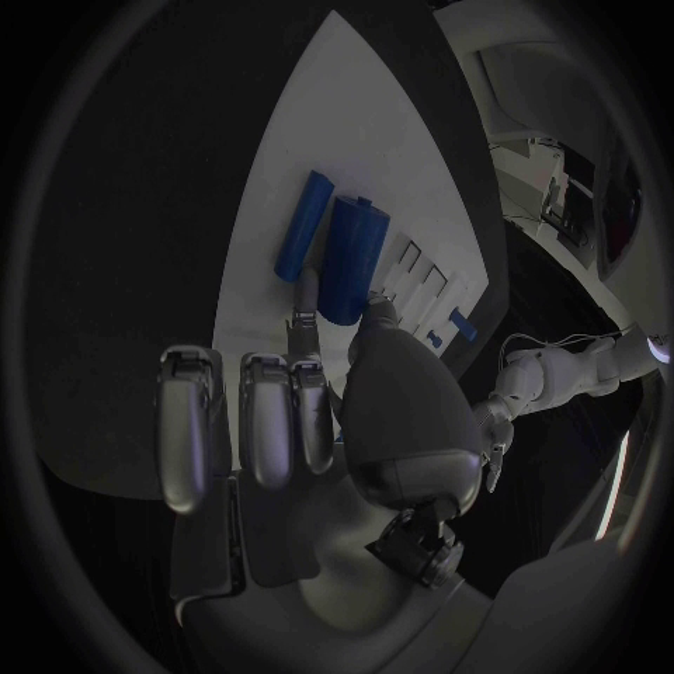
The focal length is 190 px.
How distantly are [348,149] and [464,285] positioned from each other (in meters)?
0.23

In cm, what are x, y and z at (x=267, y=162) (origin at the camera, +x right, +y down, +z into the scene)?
(-3.2, -7.0, 7.6)

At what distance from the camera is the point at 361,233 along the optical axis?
0.306ft

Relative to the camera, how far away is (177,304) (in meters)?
0.09

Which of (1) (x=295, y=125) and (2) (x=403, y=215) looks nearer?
(1) (x=295, y=125)

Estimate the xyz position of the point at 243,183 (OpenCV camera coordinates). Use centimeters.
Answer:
(-4.5, -6.2, 7.8)

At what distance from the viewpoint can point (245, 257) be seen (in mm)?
97

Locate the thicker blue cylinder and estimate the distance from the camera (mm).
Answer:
[347,259], 100 mm

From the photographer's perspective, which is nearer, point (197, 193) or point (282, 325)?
point (197, 193)

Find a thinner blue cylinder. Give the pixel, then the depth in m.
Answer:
[302,226], 0.089 m

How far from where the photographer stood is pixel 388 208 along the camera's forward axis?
4.71 inches

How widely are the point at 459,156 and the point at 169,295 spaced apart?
0.796 feet

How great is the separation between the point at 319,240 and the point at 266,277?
3.8cm

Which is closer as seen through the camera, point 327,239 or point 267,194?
point 267,194

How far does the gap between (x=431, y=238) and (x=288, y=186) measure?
0.14 meters

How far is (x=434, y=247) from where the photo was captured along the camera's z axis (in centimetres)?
16.3

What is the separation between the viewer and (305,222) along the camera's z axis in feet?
0.29

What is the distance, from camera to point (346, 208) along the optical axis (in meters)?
0.09

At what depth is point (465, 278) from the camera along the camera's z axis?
225 mm
